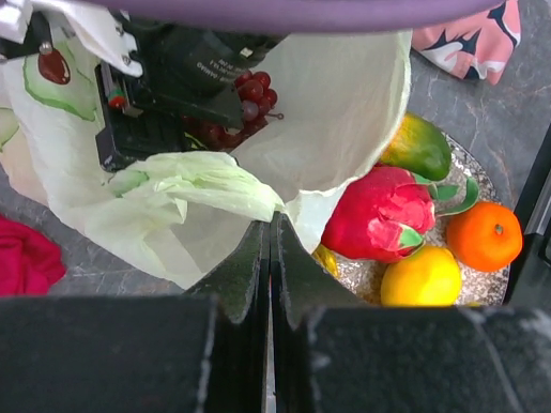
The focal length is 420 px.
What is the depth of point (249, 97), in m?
0.411
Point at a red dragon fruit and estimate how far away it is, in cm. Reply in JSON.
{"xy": [382, 216], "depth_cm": 36.1}
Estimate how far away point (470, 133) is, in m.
0.527
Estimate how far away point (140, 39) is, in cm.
22.7
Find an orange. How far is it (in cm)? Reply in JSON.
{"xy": [485, 239], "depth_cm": 42.3}
